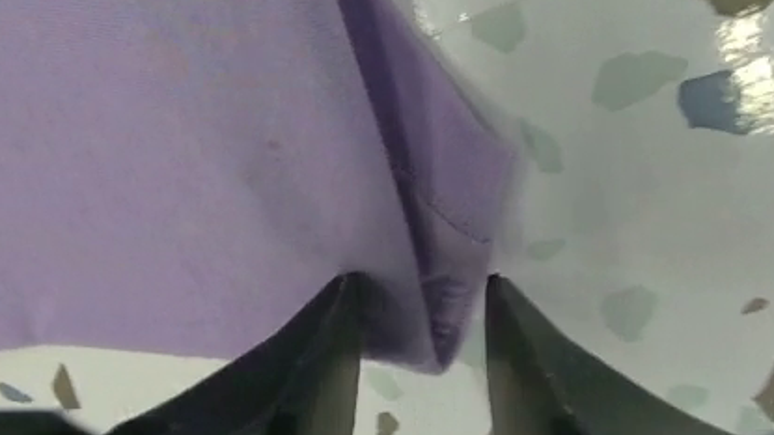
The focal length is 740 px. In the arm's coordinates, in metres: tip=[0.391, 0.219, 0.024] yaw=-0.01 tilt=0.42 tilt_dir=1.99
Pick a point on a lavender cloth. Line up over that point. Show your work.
Lavender cloth: at (127, 107)
Where the gripper would land: (431, 258)
Error right in the picture ≈ -0.069 m
Error up in the picture ≈ 0.028 m
Picture right, in the arm's axes = (cos(yaw), sin(yaw)) = (cos(-0.01), sin(-0.01)) = (1.000, -0.010)
Picture up, in the arm's axes = (-sin(yaw), cos(yaw)) = (0.010, 1.000)
Move = error right × picture right + error up × picture up = -0.069 × (1.000, -0.010) + 0.028 × (0.010, 1.000) = (-0.069, 0.029) m
Goal = tip + move = (0.391, 0.219) + (-0.069, 0.029) = (0.322, 0.248) m
Distance to move = √((-0.069)² + 0.029²) = 0.075 m
Lined up before the move (within 0.02 m)? 0.075 ≥ 0.02, so no
